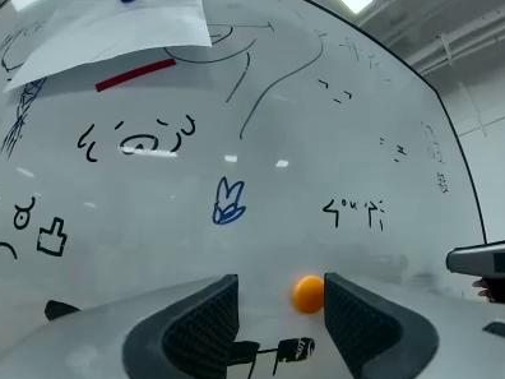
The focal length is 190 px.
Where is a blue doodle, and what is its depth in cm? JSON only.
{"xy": [228, 211], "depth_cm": 14.2}
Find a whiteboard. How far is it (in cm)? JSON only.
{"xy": [279, 153], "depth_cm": 17.9}
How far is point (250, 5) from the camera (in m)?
0.257
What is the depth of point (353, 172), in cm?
21.2
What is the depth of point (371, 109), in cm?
28.3
